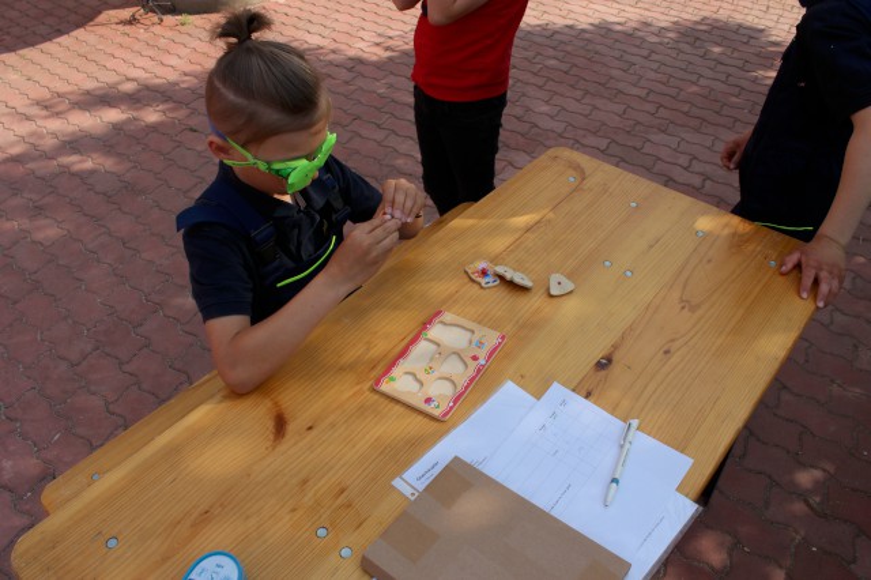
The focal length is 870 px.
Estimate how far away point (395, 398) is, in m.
1.15
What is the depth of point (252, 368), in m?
1.15
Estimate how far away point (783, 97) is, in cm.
142.3
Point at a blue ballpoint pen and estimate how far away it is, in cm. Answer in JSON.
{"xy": [621, 460], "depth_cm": 107.4}
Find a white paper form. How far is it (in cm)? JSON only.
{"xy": [471, 437], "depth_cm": 110.5}
